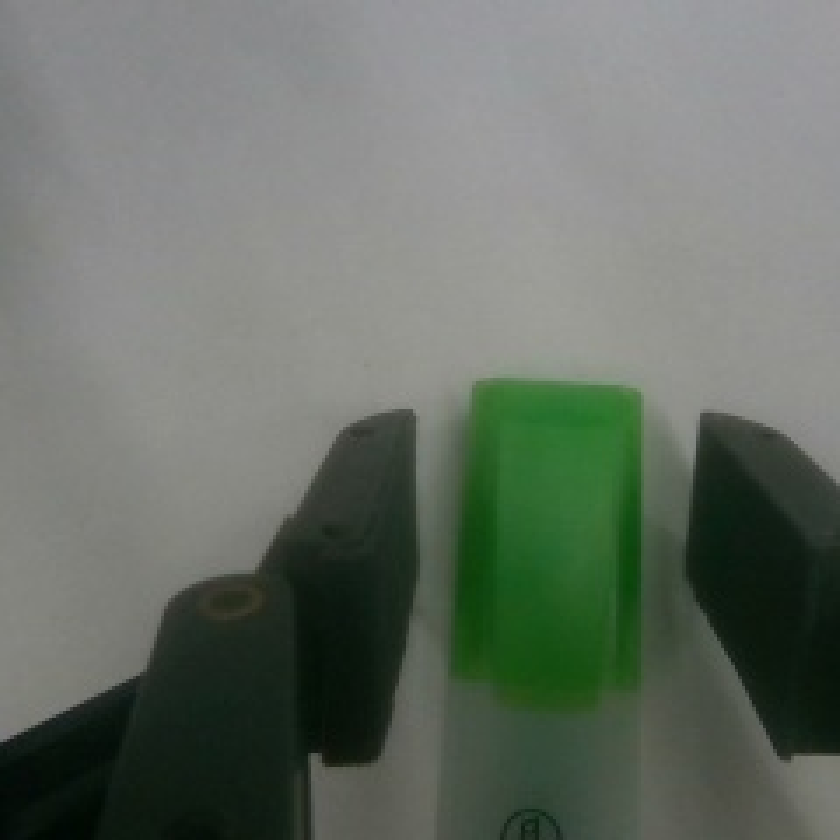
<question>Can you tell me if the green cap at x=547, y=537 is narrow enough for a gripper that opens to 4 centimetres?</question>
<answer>Yes.</answer>
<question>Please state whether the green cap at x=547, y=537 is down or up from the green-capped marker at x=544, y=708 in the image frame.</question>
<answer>up</answer>
